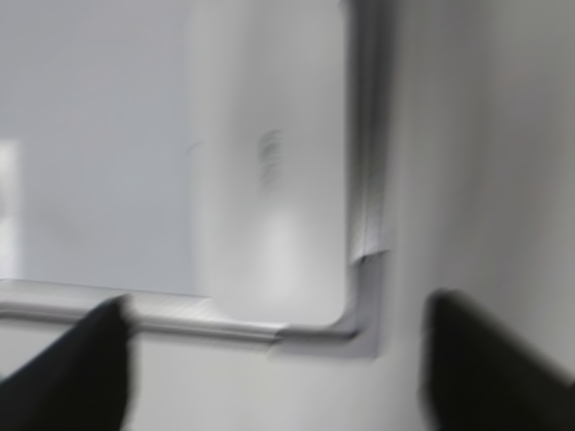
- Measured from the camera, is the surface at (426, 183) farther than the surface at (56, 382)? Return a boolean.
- true
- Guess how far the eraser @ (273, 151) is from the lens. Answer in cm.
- about 25.6 centimetres
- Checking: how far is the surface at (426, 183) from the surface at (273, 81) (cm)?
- about 8.3 centimetres
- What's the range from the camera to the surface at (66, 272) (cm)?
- about 27.9 centimetres
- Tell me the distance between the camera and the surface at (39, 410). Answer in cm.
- about 7.8 centimetres
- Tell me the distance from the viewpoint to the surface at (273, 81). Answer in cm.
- about 25.2 centimetres
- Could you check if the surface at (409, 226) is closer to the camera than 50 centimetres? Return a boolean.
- true
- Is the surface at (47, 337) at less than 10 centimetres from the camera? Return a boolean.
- false
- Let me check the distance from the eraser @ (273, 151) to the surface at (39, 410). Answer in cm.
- about 18.8 centimetres
